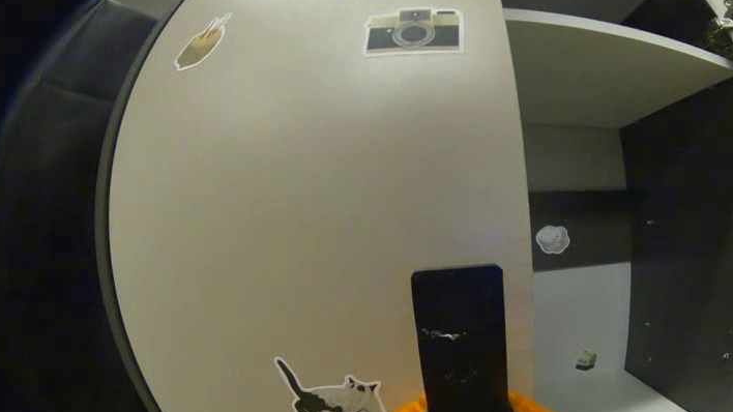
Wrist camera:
What's the depth to the spot at (310, 411)? (Unit: metres) 0.135 metres
What's the depth of the shelf at (614, 68) in this frame? (Unit: metres) 0.203 metres
How far into the scene is the spot at (493, 119), counting from the camera? (Unit: metres) 0.129 metres
Which is further into the scene, the spot at (666, 390) or the spot at (502, 354)? the spot at (666, 390)
What depth does the camera see the spot at (334, 239) at? (Unit: metres) 0.138 metres
Could you work out the distance between the spot at (310, 411) and the shelf at (614, 68)? (Unit: metres) 0.353 metres
